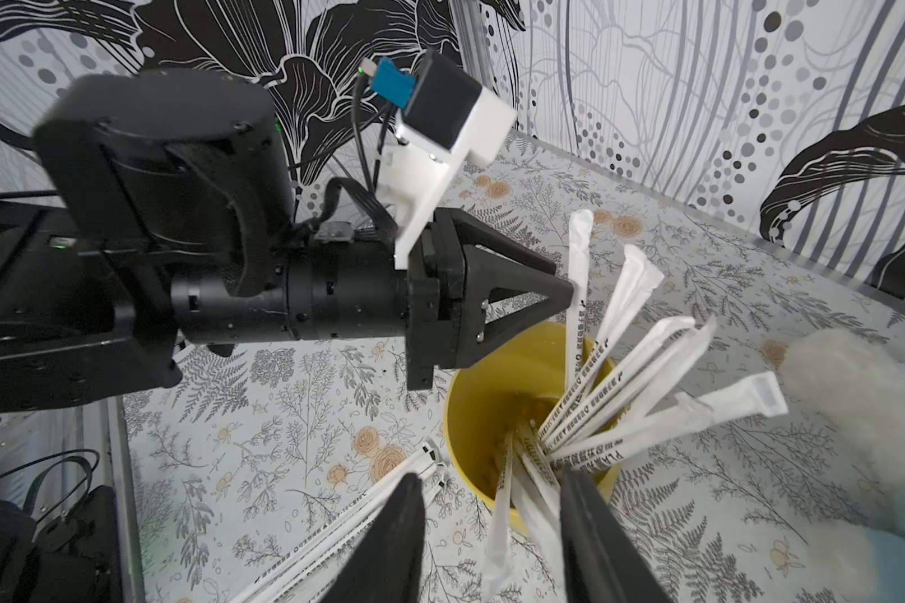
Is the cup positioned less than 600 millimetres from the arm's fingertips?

yes

